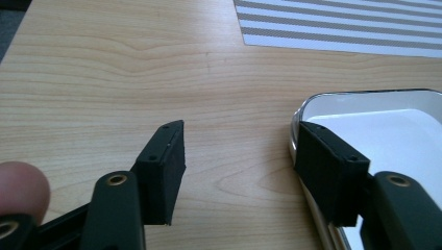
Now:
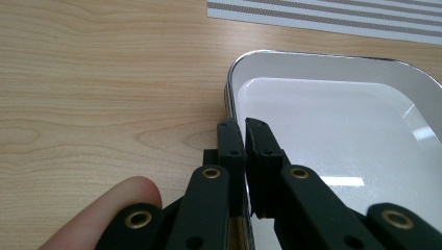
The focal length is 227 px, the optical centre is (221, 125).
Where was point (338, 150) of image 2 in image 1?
hidden
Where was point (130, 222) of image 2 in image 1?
on the gripper
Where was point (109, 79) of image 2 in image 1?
hidden
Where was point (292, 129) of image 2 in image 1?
hidden
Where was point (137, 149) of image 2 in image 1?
[219, 197]
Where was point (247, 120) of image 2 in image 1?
moved
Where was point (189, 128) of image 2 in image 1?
[260, 170]
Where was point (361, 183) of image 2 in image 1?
hidden
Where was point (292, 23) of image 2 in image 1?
[321, 45]
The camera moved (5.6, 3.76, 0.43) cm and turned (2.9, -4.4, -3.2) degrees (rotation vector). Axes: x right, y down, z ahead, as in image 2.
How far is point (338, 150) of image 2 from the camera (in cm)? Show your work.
In image 1: hidden, so can't triangulate
Depth ≈ 14.6 cm
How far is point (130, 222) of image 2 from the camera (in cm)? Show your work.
In image 1: it moves with the camera, so can't triangulate
Depth ≈ 5.6 cm
